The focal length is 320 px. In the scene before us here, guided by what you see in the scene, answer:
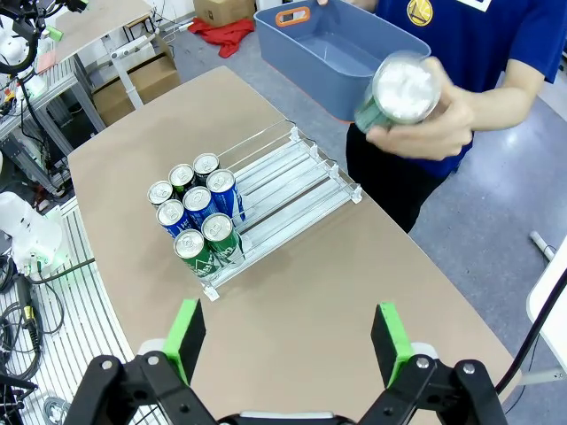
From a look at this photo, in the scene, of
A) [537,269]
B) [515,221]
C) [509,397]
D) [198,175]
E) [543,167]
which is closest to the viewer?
[198,175]

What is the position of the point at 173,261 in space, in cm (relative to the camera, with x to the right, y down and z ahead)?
(-23.0, 8.7, 63.7)

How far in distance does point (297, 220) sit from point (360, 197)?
14.4cm

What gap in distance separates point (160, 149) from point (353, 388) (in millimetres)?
725

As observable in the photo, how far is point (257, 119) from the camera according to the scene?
32.34 inches

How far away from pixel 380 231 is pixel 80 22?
6.707 feet

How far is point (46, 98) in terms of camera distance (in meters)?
1.270

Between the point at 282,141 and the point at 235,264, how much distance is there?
13.45 inches

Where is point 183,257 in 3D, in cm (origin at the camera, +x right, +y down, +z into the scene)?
(-15.8, 5.9, 48.7)

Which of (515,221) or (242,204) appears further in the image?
(515,221)

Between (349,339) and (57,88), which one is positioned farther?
(57,88)

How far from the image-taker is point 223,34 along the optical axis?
2.545 metres

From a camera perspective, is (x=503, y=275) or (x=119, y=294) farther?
(x=503, y=275)

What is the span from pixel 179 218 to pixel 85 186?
1.472 feet

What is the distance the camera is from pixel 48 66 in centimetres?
135.6

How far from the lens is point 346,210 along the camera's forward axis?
26.28 inches

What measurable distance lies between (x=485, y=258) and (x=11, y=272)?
2.160 m

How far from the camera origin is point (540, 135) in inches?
75.40

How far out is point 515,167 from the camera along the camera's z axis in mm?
1783

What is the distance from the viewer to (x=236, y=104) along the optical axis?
85.7 cm

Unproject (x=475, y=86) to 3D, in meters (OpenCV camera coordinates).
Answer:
(0.373, -0.260, 0.504)

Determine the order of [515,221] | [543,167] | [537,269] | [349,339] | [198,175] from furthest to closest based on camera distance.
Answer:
[543,167] > [515,221] > [537,269] > [198,175] > [349,339]

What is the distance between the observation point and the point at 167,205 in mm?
534
